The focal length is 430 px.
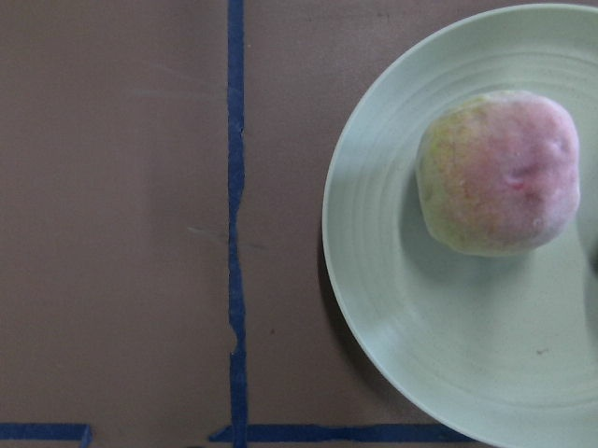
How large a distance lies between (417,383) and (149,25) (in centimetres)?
26.7

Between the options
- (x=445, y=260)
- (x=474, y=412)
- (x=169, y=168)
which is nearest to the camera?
(x=474, y=412)

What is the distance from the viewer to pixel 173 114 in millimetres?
270

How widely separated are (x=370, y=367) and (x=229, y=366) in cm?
8.3

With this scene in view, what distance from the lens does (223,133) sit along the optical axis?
0.875 ft

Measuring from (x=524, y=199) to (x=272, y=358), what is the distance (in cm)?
16.0

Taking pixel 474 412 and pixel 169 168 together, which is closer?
pixel 474 412

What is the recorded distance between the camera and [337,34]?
0.27m

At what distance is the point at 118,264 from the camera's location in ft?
0.87

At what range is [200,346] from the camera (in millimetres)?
258

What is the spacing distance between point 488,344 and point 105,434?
22.9cm

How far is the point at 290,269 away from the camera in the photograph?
10.12 inches

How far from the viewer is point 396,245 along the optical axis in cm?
24.5

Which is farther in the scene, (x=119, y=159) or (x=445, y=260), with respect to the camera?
(x=119, y=159)

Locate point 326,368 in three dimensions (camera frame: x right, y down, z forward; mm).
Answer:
(15, 85, 251)

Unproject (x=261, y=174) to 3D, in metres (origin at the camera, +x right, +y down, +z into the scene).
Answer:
(-0.024, -0.030, 0.263)

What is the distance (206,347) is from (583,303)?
0.703 ft

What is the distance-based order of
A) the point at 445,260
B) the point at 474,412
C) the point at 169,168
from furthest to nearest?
the point at 169,168, the point at 445,260, the point at 474,412

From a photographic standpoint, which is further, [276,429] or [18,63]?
[18,63]

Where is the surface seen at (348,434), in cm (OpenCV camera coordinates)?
(2.8, 12.1, 24.7)

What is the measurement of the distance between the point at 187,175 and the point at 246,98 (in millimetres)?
60

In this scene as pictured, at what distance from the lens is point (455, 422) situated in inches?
8.39

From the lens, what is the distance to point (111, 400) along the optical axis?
0.851 ft
